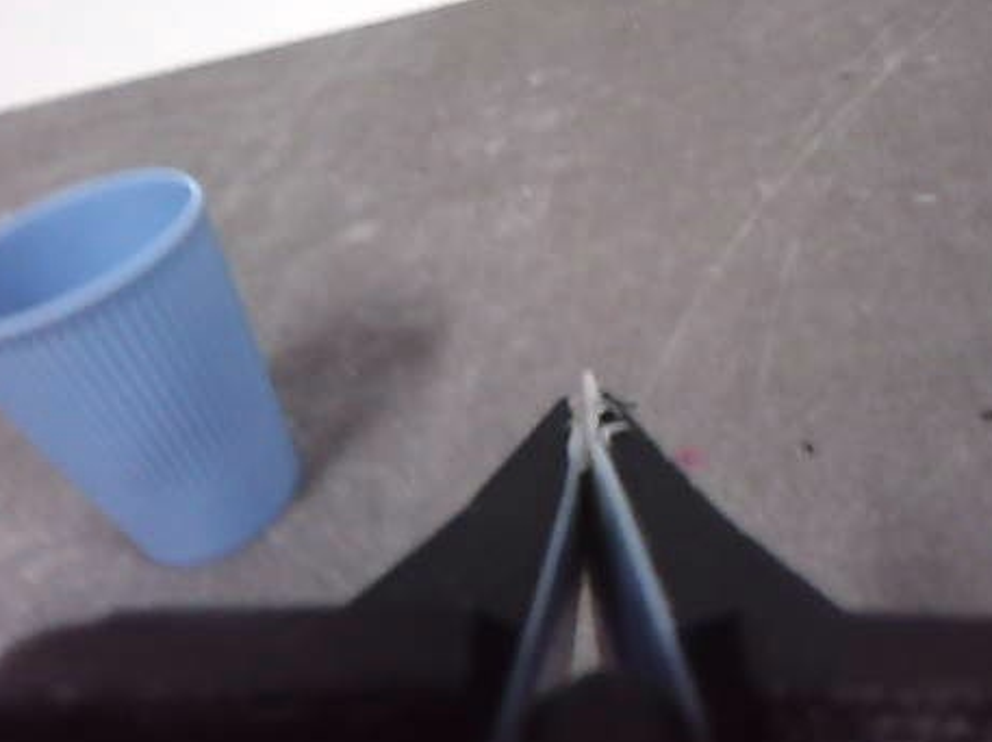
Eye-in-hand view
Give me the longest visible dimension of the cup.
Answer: close to 0.124 metres
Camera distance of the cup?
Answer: Approximately 0.270 metres.
